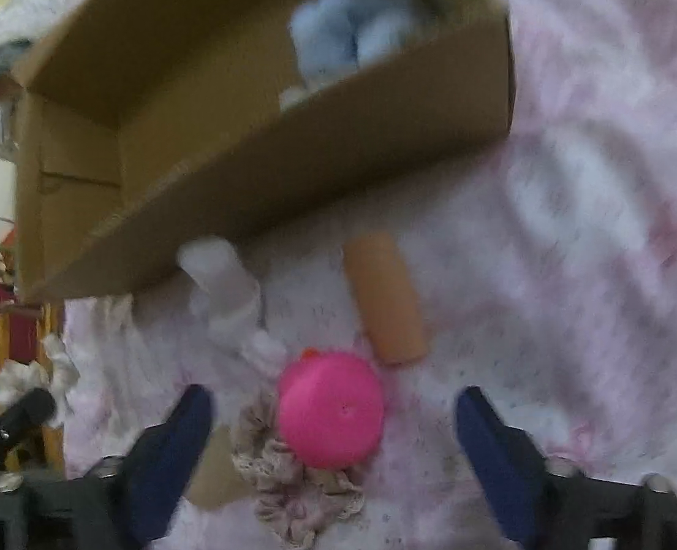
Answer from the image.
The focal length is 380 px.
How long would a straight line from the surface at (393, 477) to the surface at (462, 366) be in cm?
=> about 5 cm
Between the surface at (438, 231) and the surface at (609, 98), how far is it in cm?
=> about 11 cm
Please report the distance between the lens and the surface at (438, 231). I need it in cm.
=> about 15 cm
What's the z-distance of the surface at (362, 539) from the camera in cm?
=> about 14 cm
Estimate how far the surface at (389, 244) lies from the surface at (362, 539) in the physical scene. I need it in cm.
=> about 13 cm
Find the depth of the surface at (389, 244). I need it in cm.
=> about 14 cm
